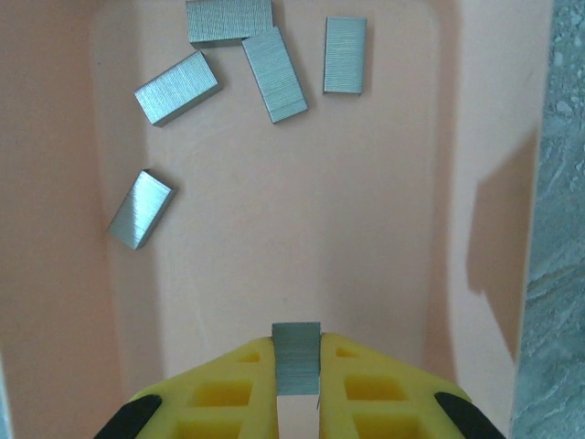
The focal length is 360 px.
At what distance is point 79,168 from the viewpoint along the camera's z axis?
11.6 centimetres

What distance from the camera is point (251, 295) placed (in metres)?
0.13

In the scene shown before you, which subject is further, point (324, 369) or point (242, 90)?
point (242, 90)

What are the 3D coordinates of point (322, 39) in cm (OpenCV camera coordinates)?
(0.9, -5.8, 11.4)

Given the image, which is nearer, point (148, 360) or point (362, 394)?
point (362, 394)

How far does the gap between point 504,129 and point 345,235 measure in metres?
0.06

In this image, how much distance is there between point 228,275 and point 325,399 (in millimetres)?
73

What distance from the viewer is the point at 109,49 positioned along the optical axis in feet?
0.38

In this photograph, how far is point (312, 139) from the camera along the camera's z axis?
12.0cm

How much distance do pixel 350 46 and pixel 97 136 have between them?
90 mm

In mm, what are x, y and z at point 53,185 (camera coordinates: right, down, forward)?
(-72, -10, 106)

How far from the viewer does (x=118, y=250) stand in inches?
5.07

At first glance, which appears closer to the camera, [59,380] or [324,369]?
[324,369]

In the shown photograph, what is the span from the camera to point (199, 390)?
0.230 feet

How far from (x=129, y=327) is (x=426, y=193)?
4.69 inches

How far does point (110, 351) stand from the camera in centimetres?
13.2

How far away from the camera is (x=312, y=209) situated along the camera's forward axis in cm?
12.5

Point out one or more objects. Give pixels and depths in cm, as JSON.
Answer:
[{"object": "tray", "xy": [494, 137], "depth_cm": 9.0}]
